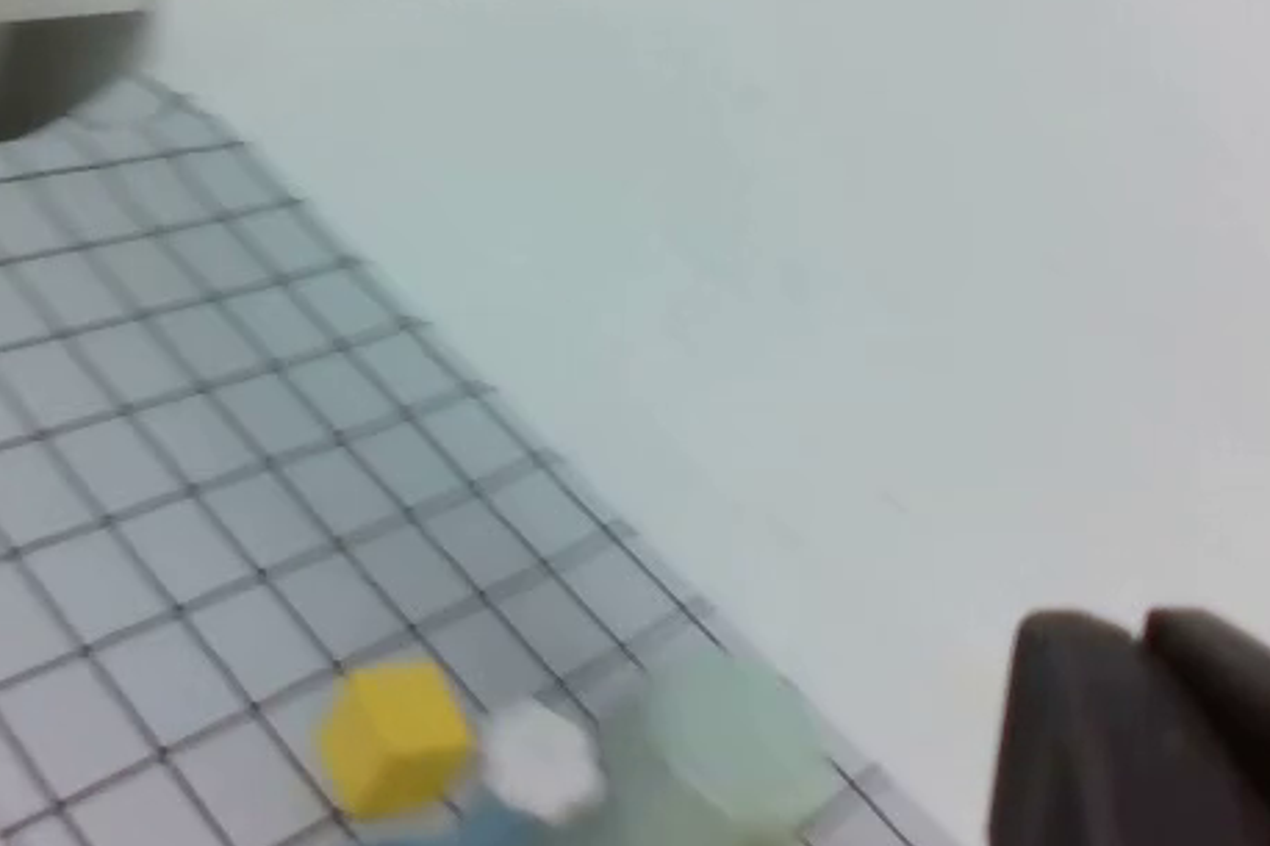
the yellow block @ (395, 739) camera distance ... 49.5 centimetres
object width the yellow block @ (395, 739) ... 4.3 centimetres
